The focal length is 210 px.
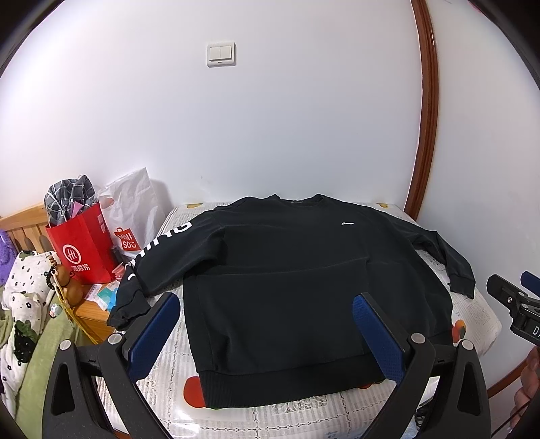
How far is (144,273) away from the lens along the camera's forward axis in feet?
1.316

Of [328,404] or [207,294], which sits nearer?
[328,404]

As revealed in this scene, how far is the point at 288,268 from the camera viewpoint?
43.5 cm

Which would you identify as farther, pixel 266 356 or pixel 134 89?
pixel 134 89

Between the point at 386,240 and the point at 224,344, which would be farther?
the point at 386,240

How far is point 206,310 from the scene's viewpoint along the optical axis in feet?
1.095

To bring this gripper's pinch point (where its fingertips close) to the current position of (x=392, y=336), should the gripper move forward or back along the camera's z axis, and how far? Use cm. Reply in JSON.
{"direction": "back", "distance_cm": 6.5}

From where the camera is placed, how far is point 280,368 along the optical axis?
247 millimetres

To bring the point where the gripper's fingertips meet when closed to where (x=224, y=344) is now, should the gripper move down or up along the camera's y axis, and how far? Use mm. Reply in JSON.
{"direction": "down", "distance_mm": 136}

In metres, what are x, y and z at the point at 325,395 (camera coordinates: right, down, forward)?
(0.078, 0.218, 0.207)

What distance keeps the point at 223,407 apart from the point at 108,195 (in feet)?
2.031

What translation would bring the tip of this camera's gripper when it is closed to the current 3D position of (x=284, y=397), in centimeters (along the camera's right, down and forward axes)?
(2.1, 18.2, 7.8)

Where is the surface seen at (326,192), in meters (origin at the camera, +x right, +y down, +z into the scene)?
(0.221, -0.155, 0.746)

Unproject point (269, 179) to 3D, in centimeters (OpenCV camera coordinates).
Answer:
(0.3, -18.7, 69.7)

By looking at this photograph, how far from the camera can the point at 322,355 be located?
0.264 m

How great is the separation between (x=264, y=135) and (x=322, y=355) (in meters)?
0.625

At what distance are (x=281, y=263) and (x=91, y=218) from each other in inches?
24.06

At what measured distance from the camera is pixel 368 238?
53.9 cm

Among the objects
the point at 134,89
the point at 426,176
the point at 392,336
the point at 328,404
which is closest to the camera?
the point at 392,336

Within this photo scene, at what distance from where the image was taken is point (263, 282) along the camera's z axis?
39.5 centimetres

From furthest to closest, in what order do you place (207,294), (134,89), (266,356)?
(134,89) > (207,294) > (266,356)

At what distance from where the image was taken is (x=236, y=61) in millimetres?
483

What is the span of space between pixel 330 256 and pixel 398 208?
52.4cm

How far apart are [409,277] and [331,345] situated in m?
0.262

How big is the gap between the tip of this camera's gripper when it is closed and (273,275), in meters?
0.283

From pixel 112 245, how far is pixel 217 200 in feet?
1.418

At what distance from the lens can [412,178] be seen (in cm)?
74.6
